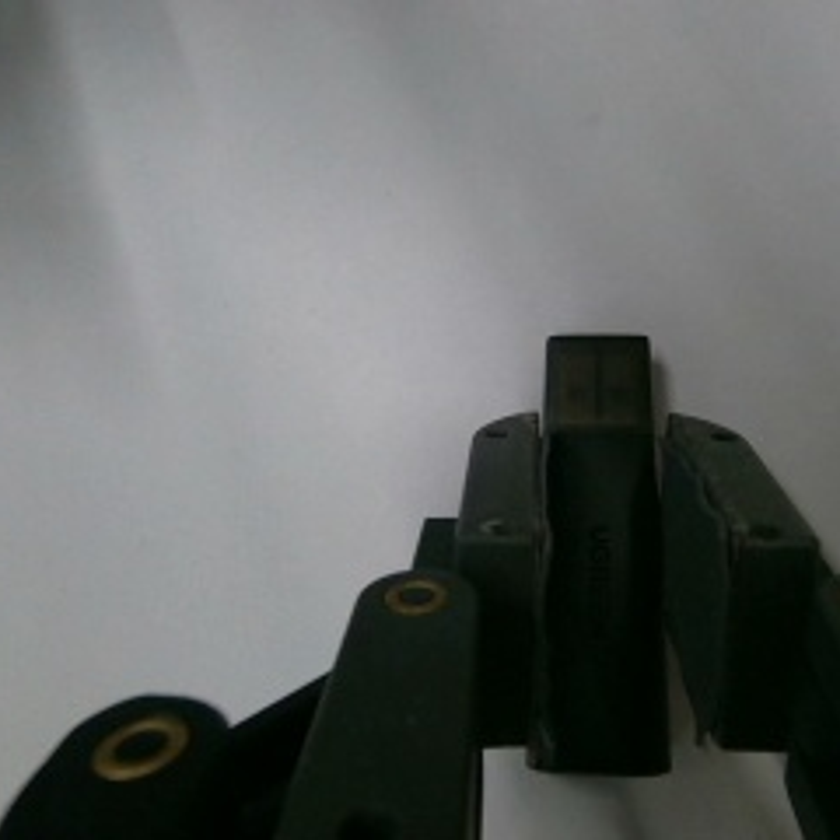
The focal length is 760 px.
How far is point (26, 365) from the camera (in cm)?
12.9
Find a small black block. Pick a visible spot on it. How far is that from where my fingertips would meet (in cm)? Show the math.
Where the fingertips would meet: pixel (587, 464), depth ≈ 11.2 cm
Small black block: pixel (600, 526), depth ≈ 8.8 cm
Forward = object depth - fingertip depth = 8.8 - 11.2 = -2.4 cm
Right of the fingertips ≈ 0.0 cm
Down from the fingertips ≈ 0.6 cm
Straight-line distance = √(forward² + right² + down²) = √((-2.4)² + 0.0² + 0.6²) = 2.5 cm
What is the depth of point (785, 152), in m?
0.135
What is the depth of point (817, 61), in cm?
14.2
